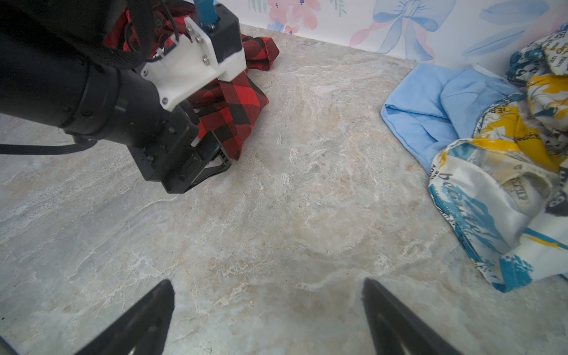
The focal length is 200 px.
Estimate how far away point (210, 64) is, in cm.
18.1
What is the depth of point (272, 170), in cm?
32.3
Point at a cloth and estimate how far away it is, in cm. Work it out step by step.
Pixel: (452, 95)
Opposite edges: (413, 70), (473, 131)
Apparent size = √((473 - 413)² + (131 - 70)²) = 86 px
Real size ≈ 16.9 cm
Depth = focal length × real size / apparent size = 200 × 16.9 / 86 = 39.3 cm
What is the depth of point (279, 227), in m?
0.28
